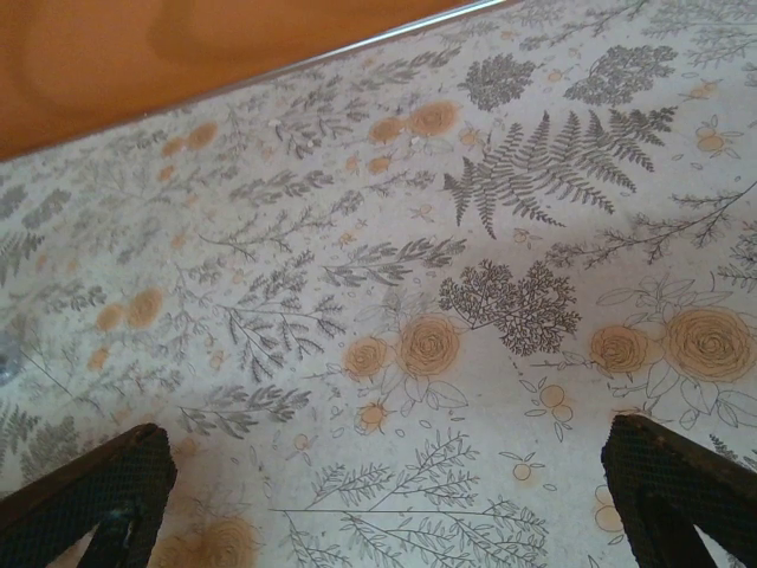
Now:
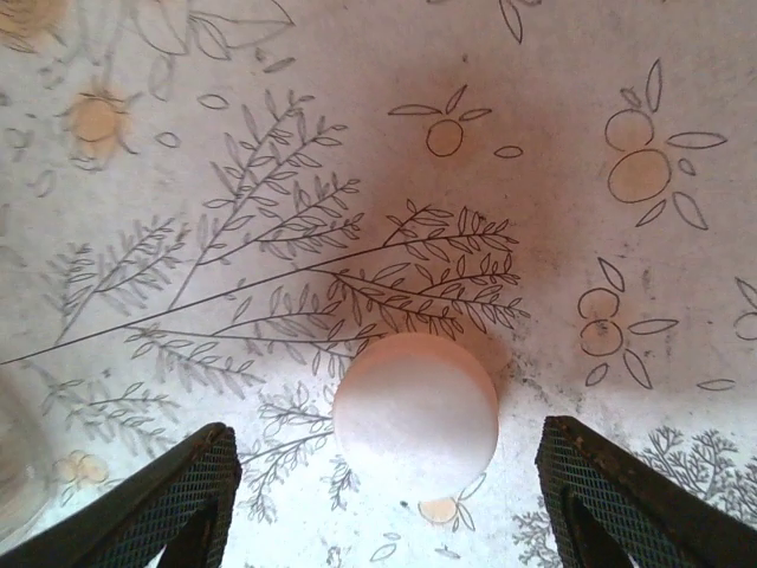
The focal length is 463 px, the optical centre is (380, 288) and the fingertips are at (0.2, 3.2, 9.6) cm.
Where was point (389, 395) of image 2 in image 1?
out of view
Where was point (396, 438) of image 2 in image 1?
out of view
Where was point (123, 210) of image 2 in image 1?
[368, 455]
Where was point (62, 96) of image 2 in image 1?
[362, 401]
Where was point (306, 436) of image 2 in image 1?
out of view
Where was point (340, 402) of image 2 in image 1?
out of view
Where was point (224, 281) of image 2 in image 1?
[401, 505]
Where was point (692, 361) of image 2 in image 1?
out of view
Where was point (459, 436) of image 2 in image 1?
out of view
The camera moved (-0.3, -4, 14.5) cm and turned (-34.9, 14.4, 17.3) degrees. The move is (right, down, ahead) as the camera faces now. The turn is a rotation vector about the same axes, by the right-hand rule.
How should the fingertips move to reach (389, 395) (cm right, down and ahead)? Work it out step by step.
Same point in image 1: out of view, so can't triangulate
Depth: about 10.1 cm
Right of the camera = (x - centre x) * depth / focal length = (389 - 380) * 10.1 / 463 = 0.2 cm
Down from the camera = (y - centre y) * depth / focal length = (395 - 288) * 10.1 / 463 = 2.3 cm
From the fingertips = (right, down, depth) - fingertips = (0.2, 2.3, 10.1) - (0.2, 3.2, 9.6) = (0.0, -0.9, 0.5) cm
Is that point where the fingertips would close? maybe
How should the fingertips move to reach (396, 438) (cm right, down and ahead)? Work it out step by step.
Same point in image 1: out of view, so can't triangulate
Depth: about 10.1 cm
Right of the camera = (x - centre x) * depth / focal length = (396 - 380) * 10.1 / 463 = 0.3 cm
Down from the camera = (y - centre y) * depth / focal length = (438 - 288) * 10.1 / 463 = 3.3 cm
From the fingertips = (right, down, depth) - fingertips = (0.3, 3.3, 10.1) - (0.2, 3.2, 9.6) = (0.1, 0.1, 0.5) cm
Is that point where the fingertips would close? yes
